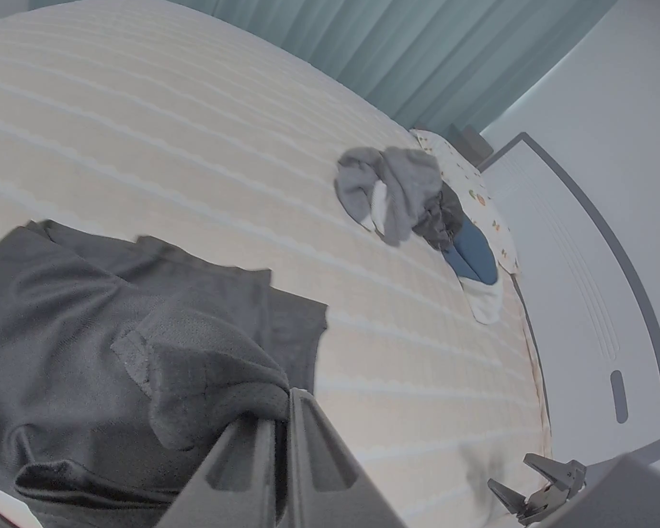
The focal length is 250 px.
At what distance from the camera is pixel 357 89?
4.227ft

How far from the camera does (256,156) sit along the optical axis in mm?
351

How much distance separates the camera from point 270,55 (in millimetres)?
719

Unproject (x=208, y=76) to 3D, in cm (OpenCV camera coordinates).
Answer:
(-23.4, -39.7, 40.2)

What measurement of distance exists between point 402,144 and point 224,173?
829 mm

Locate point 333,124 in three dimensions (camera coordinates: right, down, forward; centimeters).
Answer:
(2.0, -36.3, 60.7)

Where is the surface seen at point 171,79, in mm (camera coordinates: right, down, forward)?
(-273, -347, 331)

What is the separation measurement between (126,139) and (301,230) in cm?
26.0

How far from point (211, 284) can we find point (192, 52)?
0.62 meters

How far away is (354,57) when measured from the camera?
3.758ft

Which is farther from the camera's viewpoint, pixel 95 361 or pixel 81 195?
pixel 81 195

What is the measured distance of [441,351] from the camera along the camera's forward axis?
39.6 cm

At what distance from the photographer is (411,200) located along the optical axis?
423 mm

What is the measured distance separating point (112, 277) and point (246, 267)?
131 mm

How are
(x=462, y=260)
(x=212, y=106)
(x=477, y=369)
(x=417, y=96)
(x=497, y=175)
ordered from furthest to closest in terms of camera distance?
(x=417, y=96)
(x=497, y=175)
(x=462, y=260)
(x=477, y=369)
(x=212, y=106)

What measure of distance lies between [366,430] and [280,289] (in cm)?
18.2

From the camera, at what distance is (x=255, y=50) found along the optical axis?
67.0cm

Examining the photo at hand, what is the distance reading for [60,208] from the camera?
145 millimetres

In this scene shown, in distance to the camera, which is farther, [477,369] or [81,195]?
[477,369]

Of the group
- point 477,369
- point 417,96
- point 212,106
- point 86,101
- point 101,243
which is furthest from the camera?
point 417,96

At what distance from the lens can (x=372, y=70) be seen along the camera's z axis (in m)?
1.20

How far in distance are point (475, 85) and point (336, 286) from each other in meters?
1.68
